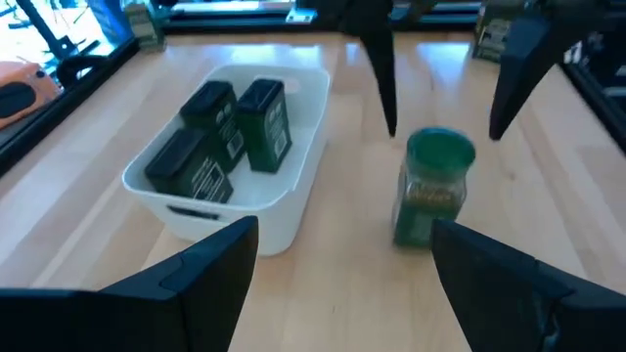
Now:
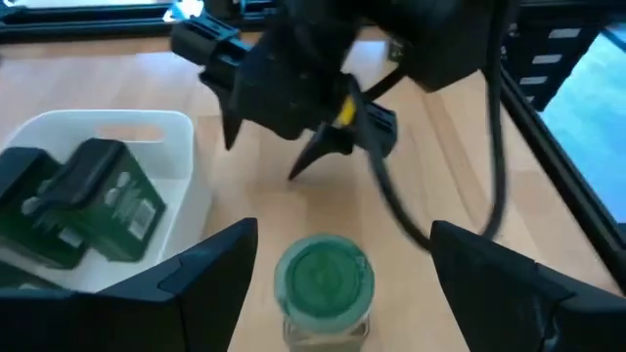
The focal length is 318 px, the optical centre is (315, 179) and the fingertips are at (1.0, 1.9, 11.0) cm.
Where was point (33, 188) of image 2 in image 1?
[223, 105]
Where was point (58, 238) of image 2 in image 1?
[226, 145]
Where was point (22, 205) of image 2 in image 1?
[216, 116]
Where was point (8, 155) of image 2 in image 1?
[207, 85]
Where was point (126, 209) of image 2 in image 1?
[276, 131]
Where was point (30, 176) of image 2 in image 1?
[223, 97]
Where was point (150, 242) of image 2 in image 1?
[280, 164]
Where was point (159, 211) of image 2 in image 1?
[288, 144]
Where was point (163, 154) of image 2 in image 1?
[299, 102]
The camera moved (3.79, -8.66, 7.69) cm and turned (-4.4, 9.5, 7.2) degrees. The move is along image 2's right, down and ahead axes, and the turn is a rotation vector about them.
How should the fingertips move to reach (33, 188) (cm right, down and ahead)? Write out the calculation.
In image 1: (223, 105)
Lens distortion: small
Without the rotation = (223, 105) rotated by (4.4, -9.5, -7.2) degrees = (149, 90)
Shift in x = 149 − 33 = 116 px
Pixels from centre = 149 − 315 = -166 px
Depth = (focal length × move right − pixels from centre × move ahead) ÷ shift = (318 × 3.79 − (-166) × 7.69) ÷ 116 = (1205.22 − (-1276.54)) ÷ 116 = 2481.76 ÷ 116 = 21.4 cm
Right of the camera ≈ -19.3 cm
Down from the camera ≈ 0.6 cm
From the fingertips = (right, down, depth) − fingertips = (-19.3, 0.6, 21.4) − (1.0, 1.9, 11.0) = (-20.3, -1.3, 10.4) cm
Is that point where the fingertips would close? no
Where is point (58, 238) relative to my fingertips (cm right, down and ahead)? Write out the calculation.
In image 1: (226, 145)
Lens distortion: small
Without the rotation = (226, 145) rotated by (4.4, -9.5, -7.2) degrees = (159, 133)
Shift in y = 133 − 238 = -105 px
Pixels from centre = 133 − 179 = -46 px
Depth = (focal length × move down − pixels from centre × move ahead) ÷ shift = (318 × (-8.66) − (-46) × 7.69) ÷ (-105) = (-2753.88 − (-353.74)) ÷ (-105) = -2400.14 ÷ (-105) = 22.9 cm
Right of the camera ≈ -18.8 cm
Down from the camera ≈ 4.3 cm
From the fingertips = (right, down, depth) − fingertips = (-18.8, 4.3, 22.9) − (1.0, 1.9, 11.0) = (-19.8, 2.4, 11.9) cm
Is that point where the fingertips would close? no
